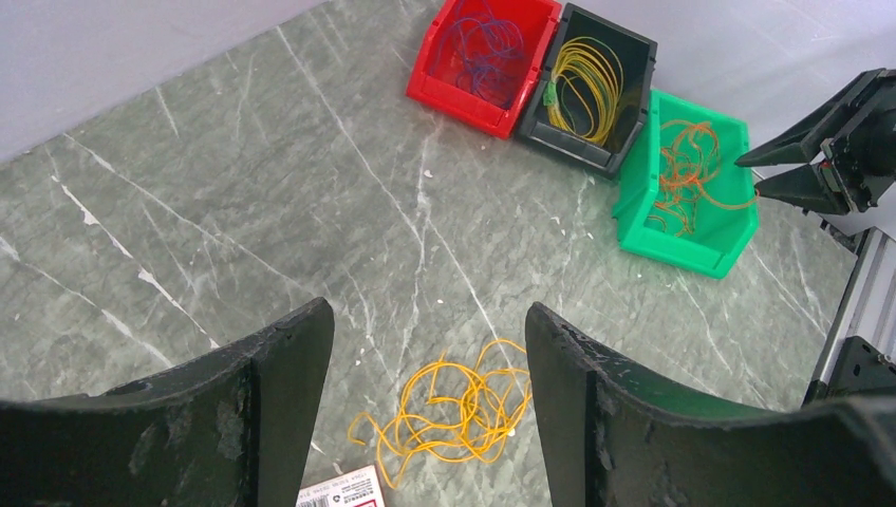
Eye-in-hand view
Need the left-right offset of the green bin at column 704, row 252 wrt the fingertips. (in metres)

Right: 0.270 m.

